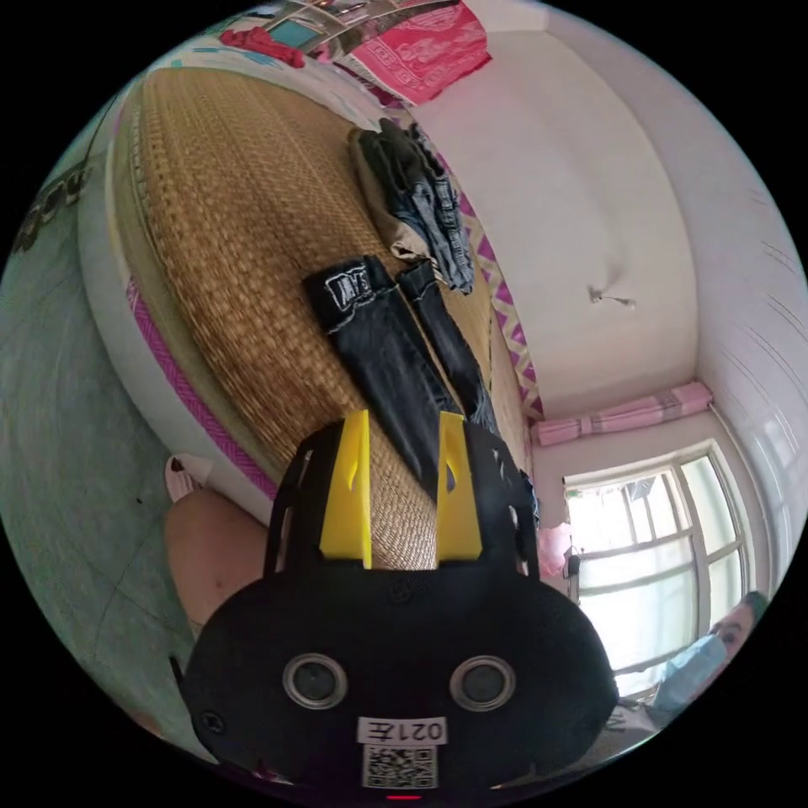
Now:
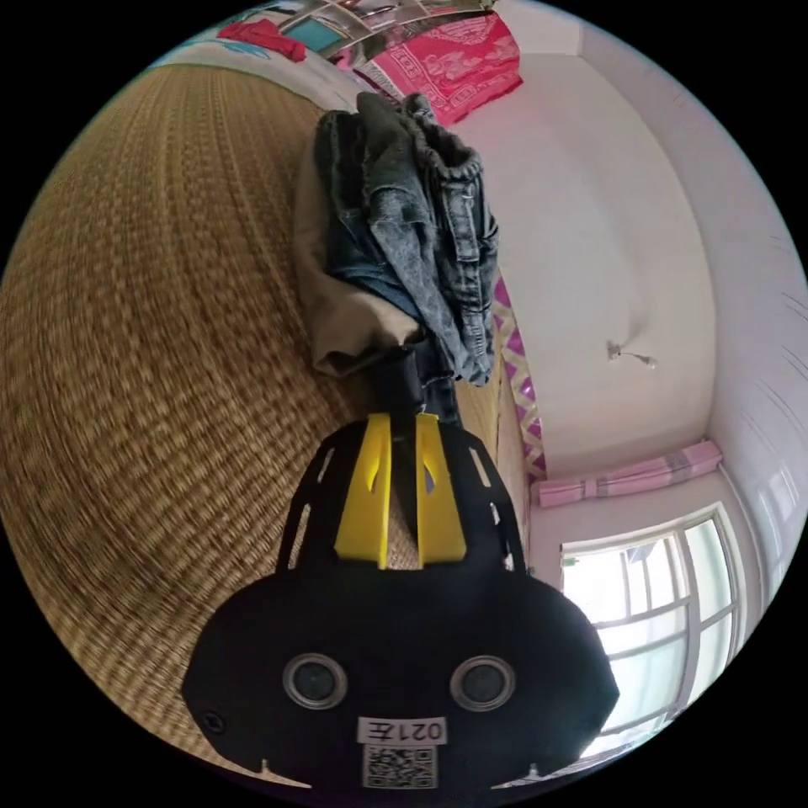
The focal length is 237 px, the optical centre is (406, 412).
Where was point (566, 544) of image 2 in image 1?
[567, 478]
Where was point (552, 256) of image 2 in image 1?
[530, 213]
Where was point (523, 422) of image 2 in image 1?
[517, 367]
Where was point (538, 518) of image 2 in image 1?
[539, 456]
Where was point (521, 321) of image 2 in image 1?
[506, 273]
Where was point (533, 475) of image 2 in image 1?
[531, 417]
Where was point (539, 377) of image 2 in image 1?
[527, 322]
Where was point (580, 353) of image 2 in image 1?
[563, 298]
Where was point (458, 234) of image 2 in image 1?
[442, 198]
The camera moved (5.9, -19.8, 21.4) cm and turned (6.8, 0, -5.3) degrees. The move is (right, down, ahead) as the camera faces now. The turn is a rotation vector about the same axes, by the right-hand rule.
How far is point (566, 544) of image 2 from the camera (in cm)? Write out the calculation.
In image 1: (567, 478)
Lens distortion: too large to triangulate
Depth ≈ 174.5 cm
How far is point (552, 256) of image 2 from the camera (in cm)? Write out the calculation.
In image 1: (530, 213)
Lens distortion: too large to triangulate
Depth ≈ 146.6 cm
